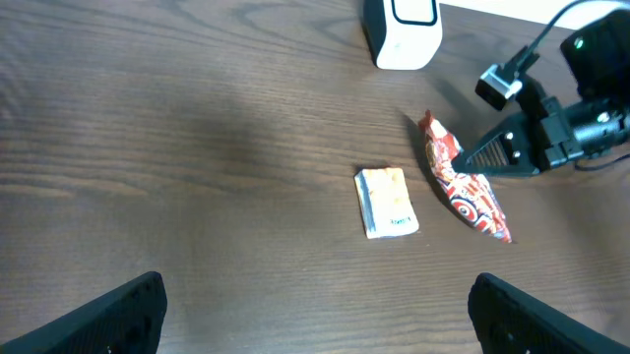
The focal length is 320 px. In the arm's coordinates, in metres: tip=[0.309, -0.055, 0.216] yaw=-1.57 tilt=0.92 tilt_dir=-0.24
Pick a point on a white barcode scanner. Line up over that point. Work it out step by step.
White barcode scanner: at (401, 21)
Going straight down, the gripper lands at: (243, 312)
Offset right in the image ~ 0.156 m
Offset up in the image ~ 0.344 m
Image right, in the arm's axes = (cos(yaw), sin(yaw)) = (cos(-1.57), sin(-1.57)) = (0.001, -1.000)
Image up, in the arm's axes = (-sin(yaw), cos(yaw)) = (1.000, 0.001)
Move = offset right * image right + offset up * image up = 0.156 * (0.001, -1.000) + 0.344 * (1.000, 0.001) = (0.344, -0.156) m
Goal = tip + move = (0.309, -0.055) + (0.344, -0.156) = (0.653, -0.211) m
Distance to move = sqrt(0.344**2 + (-0.156)**2) = 0.378 m
Lined up to begin with (within 0.02 m)? 0.378 >= 0.02, so no
